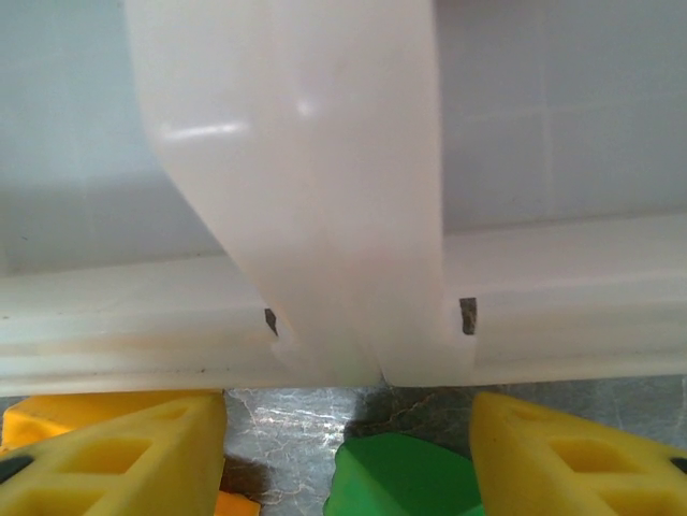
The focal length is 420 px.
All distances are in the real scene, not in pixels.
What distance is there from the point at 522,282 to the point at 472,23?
64mm

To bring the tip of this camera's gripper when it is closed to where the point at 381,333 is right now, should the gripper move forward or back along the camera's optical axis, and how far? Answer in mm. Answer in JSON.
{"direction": "back", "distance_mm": 28}

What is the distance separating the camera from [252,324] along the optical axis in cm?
7.1

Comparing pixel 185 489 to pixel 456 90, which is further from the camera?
pixel 456 90

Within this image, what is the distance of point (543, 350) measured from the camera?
2.56 inches

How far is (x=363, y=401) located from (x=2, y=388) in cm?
8.2

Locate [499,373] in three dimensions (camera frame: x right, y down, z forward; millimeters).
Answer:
(25, 19, 68)

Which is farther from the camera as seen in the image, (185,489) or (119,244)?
(119,244)

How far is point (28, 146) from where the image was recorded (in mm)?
116

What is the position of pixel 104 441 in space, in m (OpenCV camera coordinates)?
(-0.041, 0.031, 0.070)

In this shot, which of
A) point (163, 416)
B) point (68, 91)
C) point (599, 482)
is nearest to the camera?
point (599, 482)

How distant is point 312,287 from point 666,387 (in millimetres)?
95

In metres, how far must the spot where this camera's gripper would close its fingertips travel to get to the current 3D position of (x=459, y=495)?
0.03

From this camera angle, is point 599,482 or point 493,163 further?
point 493,163

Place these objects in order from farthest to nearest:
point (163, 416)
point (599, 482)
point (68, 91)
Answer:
point (68, 91) > point (163, 416) > point (599, 482)

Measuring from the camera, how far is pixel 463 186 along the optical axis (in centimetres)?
9.9

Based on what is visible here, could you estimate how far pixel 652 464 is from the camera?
6.2cm

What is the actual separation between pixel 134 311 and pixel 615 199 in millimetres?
103

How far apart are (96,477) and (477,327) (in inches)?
2.32

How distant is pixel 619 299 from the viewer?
0.06 metres

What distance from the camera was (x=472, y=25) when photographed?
0.308 feet

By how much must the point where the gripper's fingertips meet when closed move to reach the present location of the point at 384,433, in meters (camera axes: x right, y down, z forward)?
(0.009, 0.013, 0.018)

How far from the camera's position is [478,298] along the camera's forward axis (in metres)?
0.06

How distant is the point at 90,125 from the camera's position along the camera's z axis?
4.43 inches

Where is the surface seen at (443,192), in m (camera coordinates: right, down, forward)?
(0.023, -0.015, 0.100)

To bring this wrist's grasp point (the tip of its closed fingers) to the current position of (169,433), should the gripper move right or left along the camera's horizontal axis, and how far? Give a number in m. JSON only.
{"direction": "left", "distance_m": 0.031}
